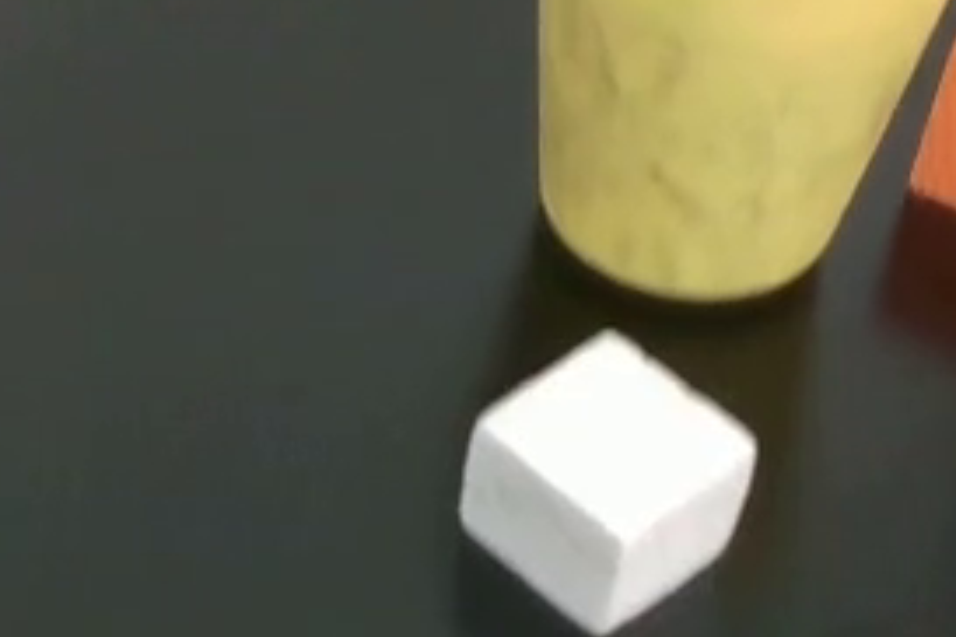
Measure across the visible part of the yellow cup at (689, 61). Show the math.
Real span ≈ 7.0 cm
Endpoints: (539, 39), (903, 93)
Apparent span = √((903 − 539)² + (93 − 39)²) = 368 px
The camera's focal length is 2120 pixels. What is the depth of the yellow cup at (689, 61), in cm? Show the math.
Distance from the camera = focal length × real span ÷ apparent span = 2120 × 7.0 ÷ 368 = 40.3 cm
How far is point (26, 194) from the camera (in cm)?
45.7
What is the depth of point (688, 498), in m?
0.37
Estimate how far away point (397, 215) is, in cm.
46.2
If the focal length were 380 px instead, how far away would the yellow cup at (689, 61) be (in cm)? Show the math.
Distance from the camera = focal length × real span ÷ apparent span = 380 × 7.0 ÷ 368 = 7.2 cm
